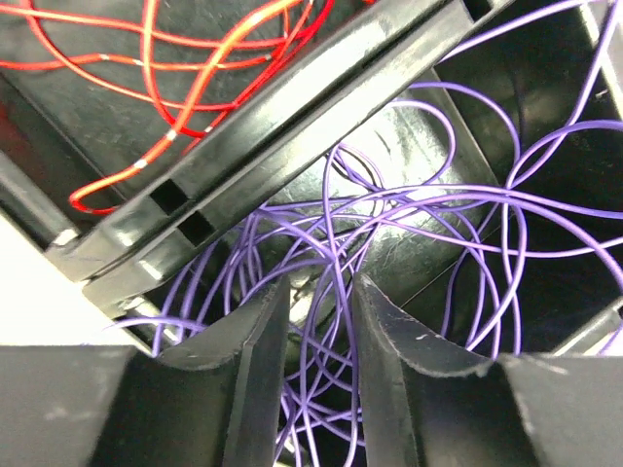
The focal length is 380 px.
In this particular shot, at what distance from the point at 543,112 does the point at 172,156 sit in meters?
0.142

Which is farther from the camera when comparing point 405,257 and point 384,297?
point 405,257

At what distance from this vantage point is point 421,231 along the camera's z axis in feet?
0.578

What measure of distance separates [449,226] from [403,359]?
118 millimetres

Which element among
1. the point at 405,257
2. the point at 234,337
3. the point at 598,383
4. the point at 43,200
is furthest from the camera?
the point at 405,257

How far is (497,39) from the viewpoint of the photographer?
128mm

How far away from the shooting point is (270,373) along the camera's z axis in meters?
0.103

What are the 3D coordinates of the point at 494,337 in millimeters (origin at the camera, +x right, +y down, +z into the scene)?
(65, 38, 139)

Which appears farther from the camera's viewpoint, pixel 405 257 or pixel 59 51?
pixel 405 257

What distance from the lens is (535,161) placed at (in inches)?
5.79

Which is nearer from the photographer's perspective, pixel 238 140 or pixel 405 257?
pixel 238 140

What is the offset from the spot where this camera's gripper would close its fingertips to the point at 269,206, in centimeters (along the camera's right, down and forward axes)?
(-2.2, -3.1, 1.6)

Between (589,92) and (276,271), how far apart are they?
124 mm

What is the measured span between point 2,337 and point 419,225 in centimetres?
19.1

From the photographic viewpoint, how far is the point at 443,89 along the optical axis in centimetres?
17.1

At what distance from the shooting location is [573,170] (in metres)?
0.136

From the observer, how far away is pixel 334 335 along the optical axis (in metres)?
0.182

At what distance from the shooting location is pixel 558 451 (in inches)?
1.13

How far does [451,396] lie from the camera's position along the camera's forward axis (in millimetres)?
46

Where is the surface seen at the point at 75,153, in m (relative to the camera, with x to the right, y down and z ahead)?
(-0.094, -0.032, 0.146)

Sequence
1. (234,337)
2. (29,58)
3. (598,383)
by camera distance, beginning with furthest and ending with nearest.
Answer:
1. (29,58)
2. (234,337)
3. (598,383)

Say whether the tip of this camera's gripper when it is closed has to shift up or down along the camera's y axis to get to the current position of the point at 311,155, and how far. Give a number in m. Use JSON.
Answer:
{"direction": "up", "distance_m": 0.038}

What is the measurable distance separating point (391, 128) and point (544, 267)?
87 millimetres

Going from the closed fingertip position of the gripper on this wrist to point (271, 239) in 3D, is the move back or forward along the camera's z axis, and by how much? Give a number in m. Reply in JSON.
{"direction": "forward", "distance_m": 0.022}

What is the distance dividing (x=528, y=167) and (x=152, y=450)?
16.1cm

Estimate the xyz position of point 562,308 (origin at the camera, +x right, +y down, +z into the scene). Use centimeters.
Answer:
(8.9, 2.7, 13.7)

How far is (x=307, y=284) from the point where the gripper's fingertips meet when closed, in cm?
3.0
